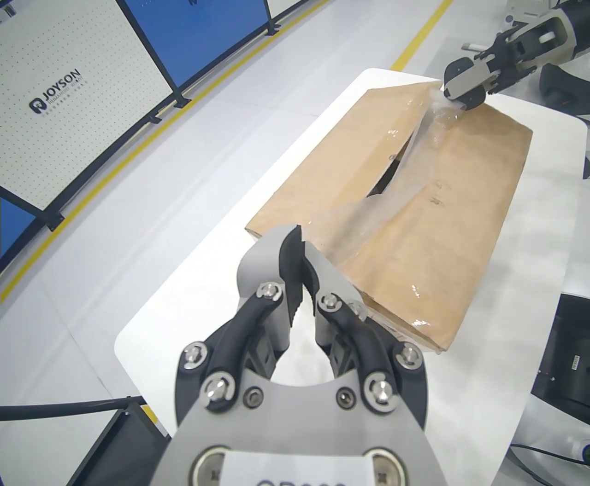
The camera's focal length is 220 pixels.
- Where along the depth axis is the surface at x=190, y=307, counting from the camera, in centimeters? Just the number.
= 40.6
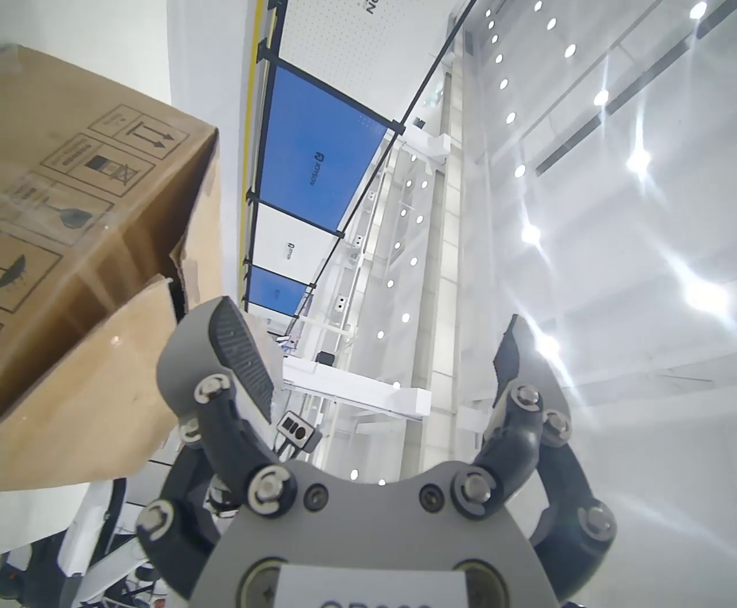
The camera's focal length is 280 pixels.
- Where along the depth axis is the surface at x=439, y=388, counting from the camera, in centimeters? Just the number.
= 568.6
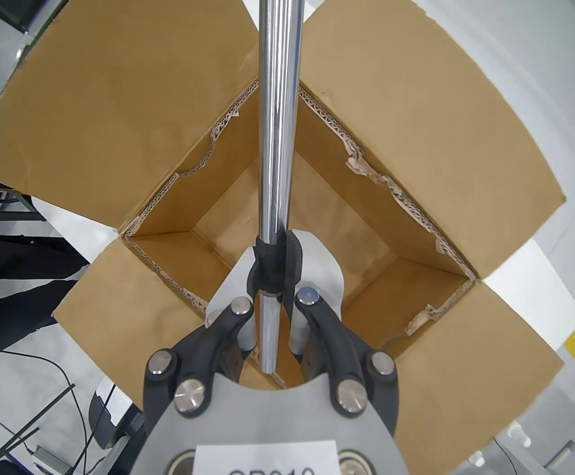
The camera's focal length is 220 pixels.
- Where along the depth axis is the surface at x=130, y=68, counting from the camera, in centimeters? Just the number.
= 14.8
